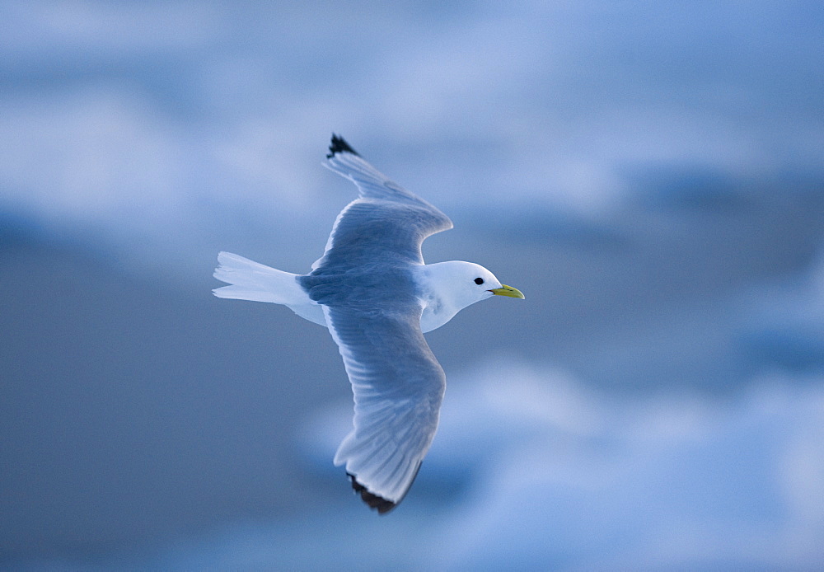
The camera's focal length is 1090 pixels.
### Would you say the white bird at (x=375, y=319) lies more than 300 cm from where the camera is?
nope

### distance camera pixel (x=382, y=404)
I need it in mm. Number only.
1217

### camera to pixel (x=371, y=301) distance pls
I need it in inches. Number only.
53.1

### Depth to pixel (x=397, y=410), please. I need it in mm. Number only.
1214

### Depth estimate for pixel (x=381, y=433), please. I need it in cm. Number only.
119.6

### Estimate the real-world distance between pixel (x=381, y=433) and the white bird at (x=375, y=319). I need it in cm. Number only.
16.2

